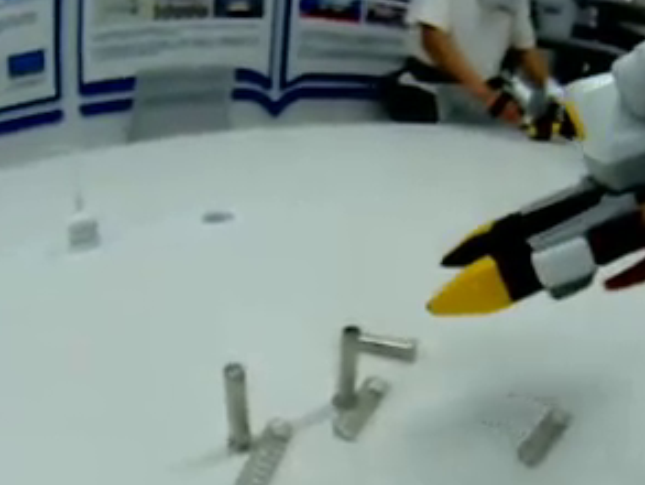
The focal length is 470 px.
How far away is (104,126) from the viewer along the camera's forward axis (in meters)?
2.018

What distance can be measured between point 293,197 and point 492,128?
1.187 m

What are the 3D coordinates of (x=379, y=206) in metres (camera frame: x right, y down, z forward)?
(0.081, -0.053, 0.665)

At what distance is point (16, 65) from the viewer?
1.665m

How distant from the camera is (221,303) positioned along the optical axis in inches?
15.96

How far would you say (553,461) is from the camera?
0.245 metres

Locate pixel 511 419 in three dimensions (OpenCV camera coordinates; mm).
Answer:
(129, 118, 281)

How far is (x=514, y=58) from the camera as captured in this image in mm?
1660

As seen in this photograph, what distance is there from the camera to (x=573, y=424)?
275 mm

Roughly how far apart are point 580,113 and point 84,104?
2191 mm

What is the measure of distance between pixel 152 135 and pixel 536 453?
180.6cm

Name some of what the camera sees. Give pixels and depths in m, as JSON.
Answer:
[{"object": "pins", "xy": [238, 402], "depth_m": 0.238}]

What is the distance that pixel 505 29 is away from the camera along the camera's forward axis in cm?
152.2

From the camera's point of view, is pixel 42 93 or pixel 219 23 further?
pixel 219 23

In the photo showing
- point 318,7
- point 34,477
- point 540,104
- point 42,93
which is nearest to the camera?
point 34,477

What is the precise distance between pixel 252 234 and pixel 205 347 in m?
0.221

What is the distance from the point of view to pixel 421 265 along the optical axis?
496 mm

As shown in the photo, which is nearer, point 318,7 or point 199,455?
point 199,455
